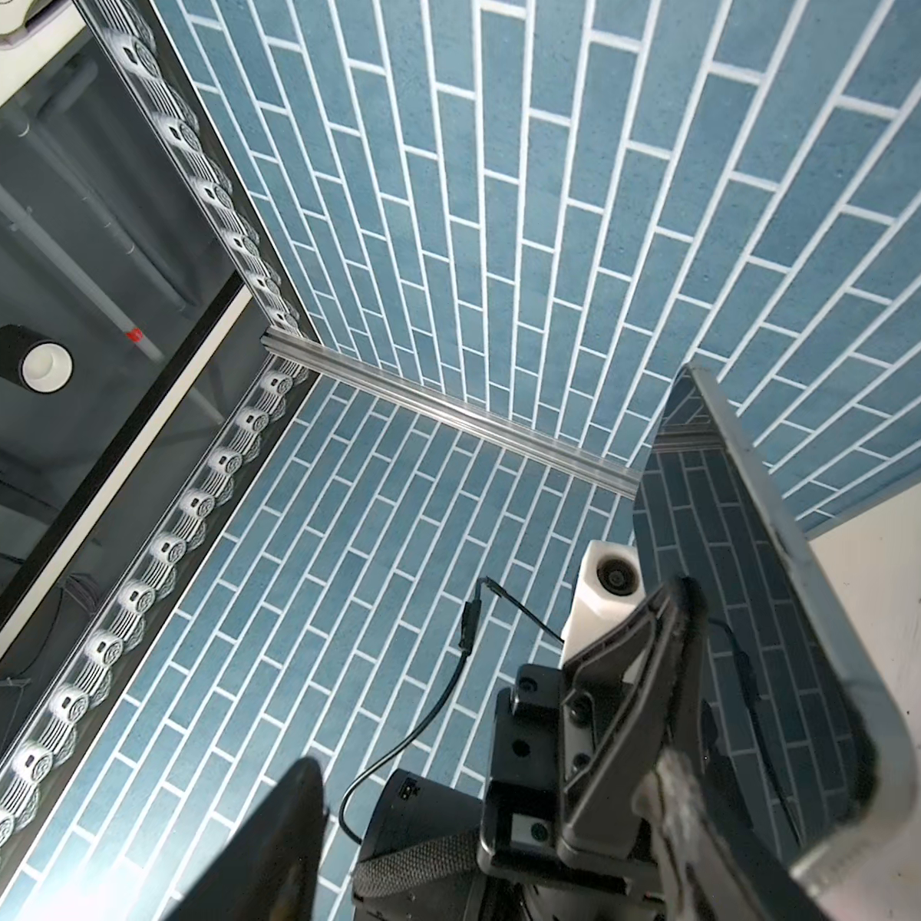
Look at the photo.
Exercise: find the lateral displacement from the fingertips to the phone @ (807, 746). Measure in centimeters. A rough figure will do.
7 to the right
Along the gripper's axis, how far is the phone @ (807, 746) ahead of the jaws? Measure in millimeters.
8
